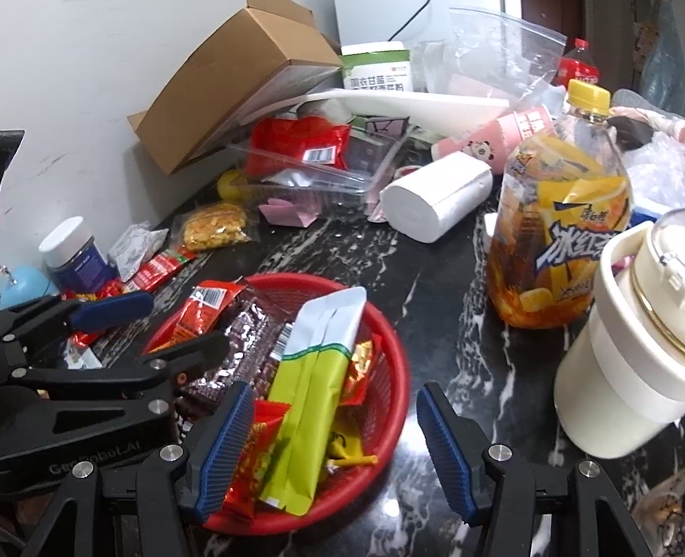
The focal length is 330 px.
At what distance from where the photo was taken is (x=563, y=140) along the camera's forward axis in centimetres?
15.9

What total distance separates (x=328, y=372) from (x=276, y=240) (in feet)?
0.805

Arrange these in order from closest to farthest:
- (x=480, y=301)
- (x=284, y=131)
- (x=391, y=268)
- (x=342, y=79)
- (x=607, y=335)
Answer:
(x=607, y=335), (x=480, y=301), (x=391, y=268), (x=284, y=131), (x=342, y=79)

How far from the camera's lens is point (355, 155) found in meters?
0.388

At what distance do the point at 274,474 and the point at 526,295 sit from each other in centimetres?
20.6

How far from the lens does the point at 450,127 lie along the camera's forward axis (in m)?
0.425

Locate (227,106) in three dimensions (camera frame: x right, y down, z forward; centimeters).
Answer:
(-12.6, -19.4, 30.9)

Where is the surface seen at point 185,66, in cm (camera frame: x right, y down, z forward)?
(-17.3, -24.2, 27.8)

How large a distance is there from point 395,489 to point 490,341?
0.140m

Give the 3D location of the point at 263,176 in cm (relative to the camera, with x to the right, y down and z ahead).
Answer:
(-10.2, -13.3, 39.9)

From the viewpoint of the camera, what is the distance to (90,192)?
13.62 inches

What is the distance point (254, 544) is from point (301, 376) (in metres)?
0.117

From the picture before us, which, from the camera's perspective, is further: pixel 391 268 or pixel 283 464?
pixel 391 268

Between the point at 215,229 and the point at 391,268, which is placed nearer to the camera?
the point at 391,268

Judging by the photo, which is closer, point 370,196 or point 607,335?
point 607,335

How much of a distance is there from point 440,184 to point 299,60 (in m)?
0.204

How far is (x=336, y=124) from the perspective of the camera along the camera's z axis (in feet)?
1.316

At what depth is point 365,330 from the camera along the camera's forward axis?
0.655 feet

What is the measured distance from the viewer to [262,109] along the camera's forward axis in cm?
37.7

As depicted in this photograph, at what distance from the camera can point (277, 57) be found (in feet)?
0.879

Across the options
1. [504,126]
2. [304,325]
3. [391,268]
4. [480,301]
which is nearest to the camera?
[304,325]

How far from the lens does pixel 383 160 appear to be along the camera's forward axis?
38.3cm

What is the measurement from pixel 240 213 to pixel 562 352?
0.387 metres
